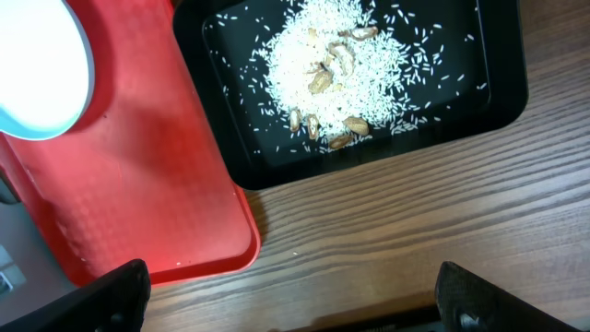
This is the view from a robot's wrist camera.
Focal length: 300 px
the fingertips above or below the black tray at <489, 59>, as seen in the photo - below
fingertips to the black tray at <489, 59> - right by 0.175 metres, then up by 0.047 metres, then forward by 0.210 metres
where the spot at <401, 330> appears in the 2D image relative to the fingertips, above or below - below
